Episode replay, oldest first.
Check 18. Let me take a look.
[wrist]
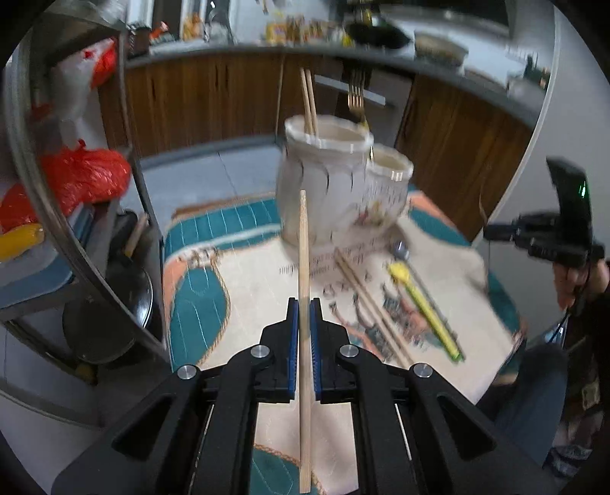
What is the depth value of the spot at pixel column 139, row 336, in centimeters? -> 39.6
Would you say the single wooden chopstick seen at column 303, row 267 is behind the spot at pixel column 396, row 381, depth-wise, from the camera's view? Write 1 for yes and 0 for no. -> 1
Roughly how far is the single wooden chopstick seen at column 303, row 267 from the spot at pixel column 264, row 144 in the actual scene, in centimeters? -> 171.0
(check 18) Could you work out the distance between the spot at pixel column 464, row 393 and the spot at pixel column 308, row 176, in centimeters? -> 26.8
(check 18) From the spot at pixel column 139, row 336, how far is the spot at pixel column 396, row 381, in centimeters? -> 52.7
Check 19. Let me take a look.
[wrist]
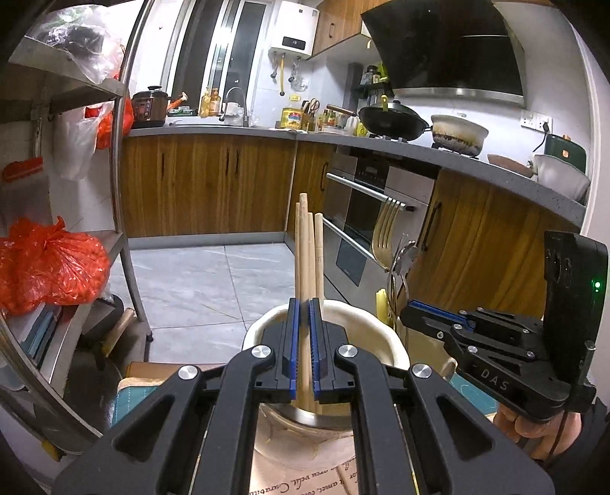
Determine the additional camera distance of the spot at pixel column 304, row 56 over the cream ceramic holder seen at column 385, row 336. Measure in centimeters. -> 137.3
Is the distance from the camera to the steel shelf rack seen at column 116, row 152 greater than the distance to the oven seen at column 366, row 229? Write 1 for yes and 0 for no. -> 0
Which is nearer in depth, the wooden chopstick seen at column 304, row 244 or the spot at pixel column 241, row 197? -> wooden chopstick seen at column 304, row 244
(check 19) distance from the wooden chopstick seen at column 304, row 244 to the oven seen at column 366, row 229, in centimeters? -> 76.2
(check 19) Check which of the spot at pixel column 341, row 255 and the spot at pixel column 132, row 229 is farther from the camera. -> spot at pixel column 132, row 229
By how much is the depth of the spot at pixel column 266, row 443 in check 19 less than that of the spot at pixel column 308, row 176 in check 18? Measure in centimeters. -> 10.8
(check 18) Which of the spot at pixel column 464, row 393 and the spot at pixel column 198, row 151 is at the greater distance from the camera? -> spot at pixel column 198, row 151
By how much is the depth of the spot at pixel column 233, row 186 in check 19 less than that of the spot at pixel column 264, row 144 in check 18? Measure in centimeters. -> 22.9
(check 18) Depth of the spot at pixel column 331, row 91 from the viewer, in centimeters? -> 91.1
